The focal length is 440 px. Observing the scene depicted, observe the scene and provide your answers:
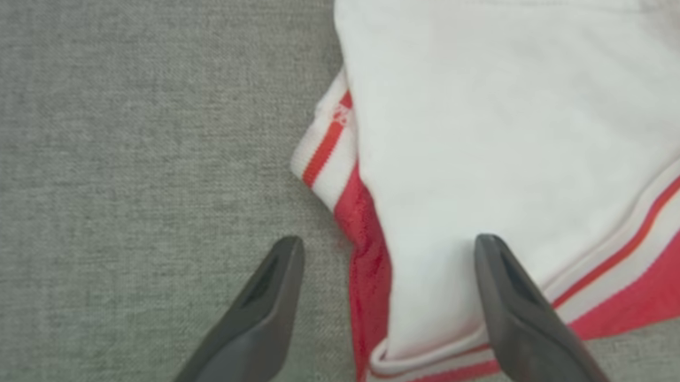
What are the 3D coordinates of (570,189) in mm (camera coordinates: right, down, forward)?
(67, -1, 121)

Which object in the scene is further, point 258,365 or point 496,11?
point 496,11

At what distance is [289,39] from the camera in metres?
0.137

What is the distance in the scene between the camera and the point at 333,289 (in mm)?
113

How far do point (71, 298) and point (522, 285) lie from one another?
0.107 metres

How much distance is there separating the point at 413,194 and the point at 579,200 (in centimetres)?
5.0

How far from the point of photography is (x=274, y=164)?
0.122 meters

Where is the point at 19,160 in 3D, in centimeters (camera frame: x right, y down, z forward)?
(-8.6, -0.8, 11.9)

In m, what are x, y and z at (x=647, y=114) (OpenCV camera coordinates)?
(0.097, -0.025, 0.130)

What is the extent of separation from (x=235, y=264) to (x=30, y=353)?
52 mm

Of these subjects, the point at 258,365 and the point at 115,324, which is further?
the point at 115,324

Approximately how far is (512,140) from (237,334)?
94 millimetres

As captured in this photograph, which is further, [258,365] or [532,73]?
[532,73]

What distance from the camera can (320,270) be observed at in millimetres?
114

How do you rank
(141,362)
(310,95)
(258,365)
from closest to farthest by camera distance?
1. (258,365)
2. (141,362)
3. (310,95)

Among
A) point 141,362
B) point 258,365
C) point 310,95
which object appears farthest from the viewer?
point 310,95

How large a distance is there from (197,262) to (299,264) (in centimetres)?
3.1

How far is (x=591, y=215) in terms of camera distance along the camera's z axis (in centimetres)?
11.9

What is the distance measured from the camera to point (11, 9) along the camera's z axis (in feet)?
0.446

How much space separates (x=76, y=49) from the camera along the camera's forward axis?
0.132m

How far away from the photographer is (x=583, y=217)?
0.389ft

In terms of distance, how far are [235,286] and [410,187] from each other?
5.3cm

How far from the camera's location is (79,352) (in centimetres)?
10.5
